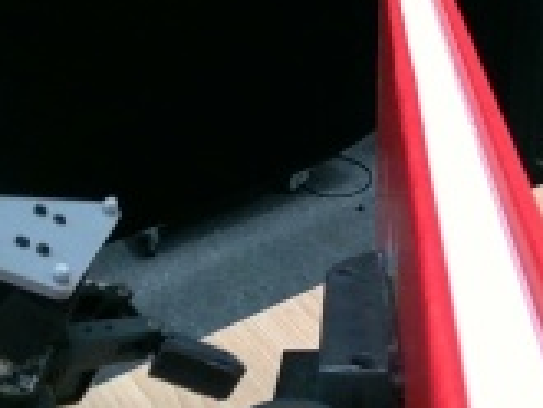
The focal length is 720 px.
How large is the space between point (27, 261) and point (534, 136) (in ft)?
4.792

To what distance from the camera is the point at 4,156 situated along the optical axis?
1321 mm

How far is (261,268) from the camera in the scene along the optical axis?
1.596 metres

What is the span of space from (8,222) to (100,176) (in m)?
1.208

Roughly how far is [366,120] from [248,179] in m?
0.335

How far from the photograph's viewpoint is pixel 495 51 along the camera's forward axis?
1542 mm

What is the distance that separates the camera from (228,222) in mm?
1783

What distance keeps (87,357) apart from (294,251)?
1.336 meters

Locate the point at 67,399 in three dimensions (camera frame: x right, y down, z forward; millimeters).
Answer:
(-86, 85, 314)

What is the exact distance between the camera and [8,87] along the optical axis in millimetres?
1271

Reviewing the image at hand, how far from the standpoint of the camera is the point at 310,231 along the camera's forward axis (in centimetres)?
168.6

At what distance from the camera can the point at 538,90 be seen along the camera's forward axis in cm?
148.3

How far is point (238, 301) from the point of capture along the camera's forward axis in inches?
59.33

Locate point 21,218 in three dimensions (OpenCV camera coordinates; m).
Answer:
(-0.085, 0.006, 0.260)

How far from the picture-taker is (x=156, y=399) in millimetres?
431

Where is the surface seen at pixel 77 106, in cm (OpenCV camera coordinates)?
(-33.9, -17.0, 135.1)
